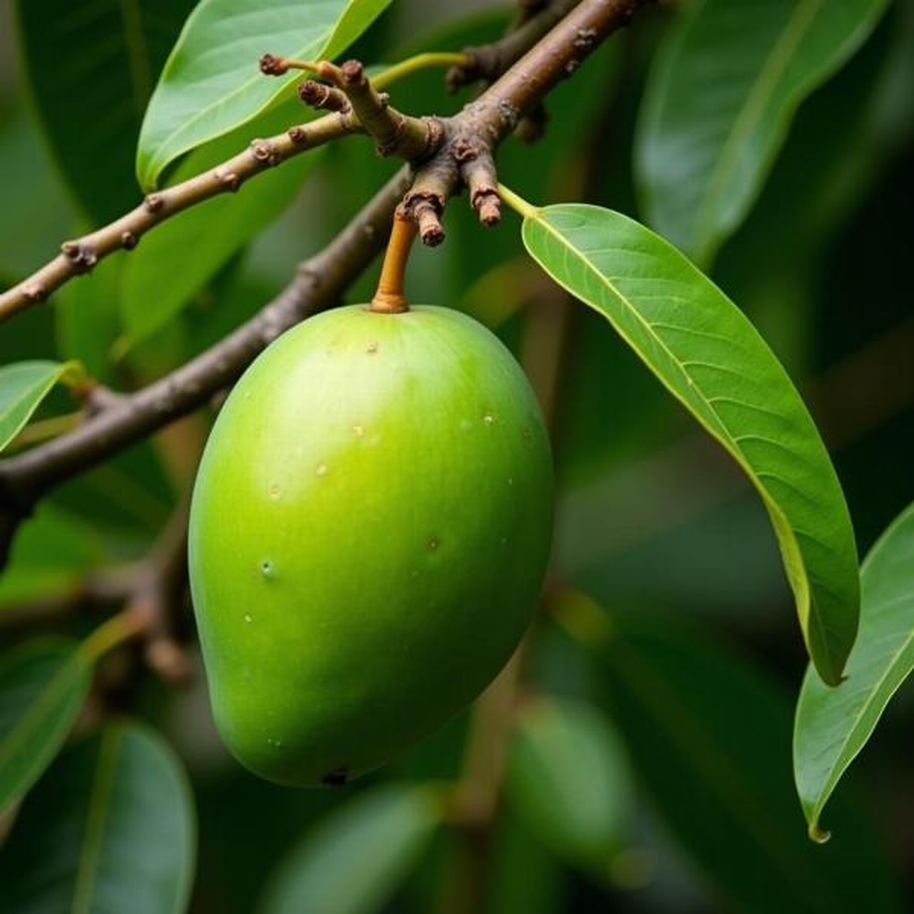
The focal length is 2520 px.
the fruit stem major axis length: 2.3cm.
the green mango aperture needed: 7.4cm.
